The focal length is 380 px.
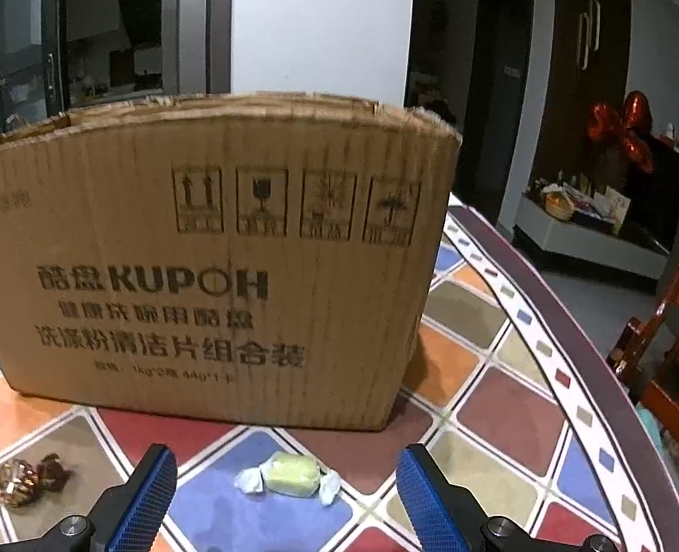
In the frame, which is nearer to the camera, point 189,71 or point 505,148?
point 189,71

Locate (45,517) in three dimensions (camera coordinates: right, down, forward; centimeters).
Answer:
(-13.5, 10.7, 11.1)

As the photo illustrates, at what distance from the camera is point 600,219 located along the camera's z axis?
1.90 m

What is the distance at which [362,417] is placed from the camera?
0.18 metres

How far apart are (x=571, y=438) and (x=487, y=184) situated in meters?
2.92

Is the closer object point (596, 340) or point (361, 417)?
point (361, 417)

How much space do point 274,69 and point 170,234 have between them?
48.13 inches

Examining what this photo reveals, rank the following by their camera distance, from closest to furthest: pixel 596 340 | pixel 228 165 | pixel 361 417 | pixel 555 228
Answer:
pixel 228 165
pixel 361 417
pixel 596 340
pixel 555 228

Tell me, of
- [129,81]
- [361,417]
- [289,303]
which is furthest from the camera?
[129,81]

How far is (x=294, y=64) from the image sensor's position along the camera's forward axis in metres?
1.13

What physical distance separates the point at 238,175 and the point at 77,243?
6.9cm

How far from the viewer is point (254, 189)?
11.7 cm

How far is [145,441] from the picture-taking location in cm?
16.2

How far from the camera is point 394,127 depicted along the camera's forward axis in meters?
0.11

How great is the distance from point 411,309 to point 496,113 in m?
3.06

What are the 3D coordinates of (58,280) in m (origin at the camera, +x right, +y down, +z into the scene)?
(-0.115, -0.003, 0.128)

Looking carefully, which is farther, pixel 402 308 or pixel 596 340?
pixel 596 340

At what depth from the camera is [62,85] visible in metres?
1.09

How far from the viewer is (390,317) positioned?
0.15 meters

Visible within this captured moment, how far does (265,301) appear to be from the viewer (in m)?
0.14

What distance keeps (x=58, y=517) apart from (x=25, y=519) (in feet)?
0.07

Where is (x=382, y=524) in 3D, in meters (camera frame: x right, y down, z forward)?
(0.022, 0.108, 0.143)

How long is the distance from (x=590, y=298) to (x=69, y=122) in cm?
247.6
